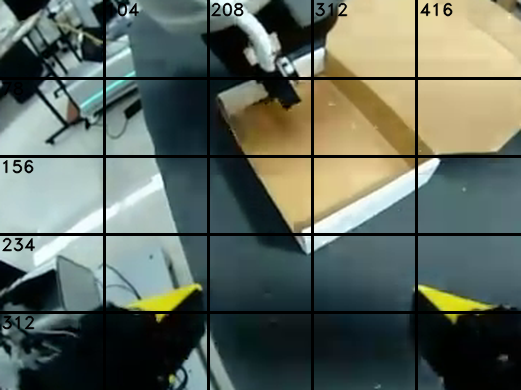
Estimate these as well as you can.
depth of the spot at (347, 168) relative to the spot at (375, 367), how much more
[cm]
8.8 cm.
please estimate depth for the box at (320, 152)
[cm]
31.0 cm.
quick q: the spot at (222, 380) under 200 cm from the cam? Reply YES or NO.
YES.
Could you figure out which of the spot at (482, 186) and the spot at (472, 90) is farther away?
The spot at (482, 186).
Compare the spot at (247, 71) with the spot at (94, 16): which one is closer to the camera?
The spot at (247, 71).
